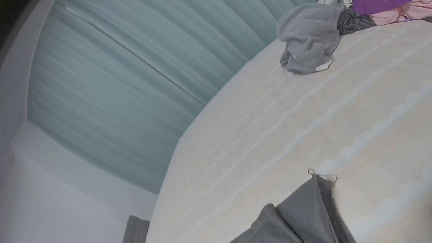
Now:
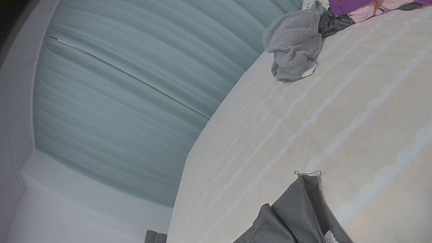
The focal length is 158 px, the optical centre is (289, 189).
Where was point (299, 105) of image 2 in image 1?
[311, 99]
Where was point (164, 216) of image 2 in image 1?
[148, 201]
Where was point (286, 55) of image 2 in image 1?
[301, 45]
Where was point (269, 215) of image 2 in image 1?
[273, 218]
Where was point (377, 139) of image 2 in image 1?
[403, 149]
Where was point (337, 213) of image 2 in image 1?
[352, 226]
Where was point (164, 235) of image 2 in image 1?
[147, 223]
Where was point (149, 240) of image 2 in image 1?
[131, 226]
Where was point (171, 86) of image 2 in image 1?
[171, 67]
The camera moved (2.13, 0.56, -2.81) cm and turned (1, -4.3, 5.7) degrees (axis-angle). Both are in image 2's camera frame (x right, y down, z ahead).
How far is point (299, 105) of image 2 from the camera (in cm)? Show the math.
In image 1: (311, 99)
Lens distortion: too large to triangulate
Depth by eye ≈ 27.4 cm
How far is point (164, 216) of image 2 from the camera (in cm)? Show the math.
In image 1: (148, 201)
Lens distortion: too large to triangulate
Depth by eye ≈ 202.0 cm
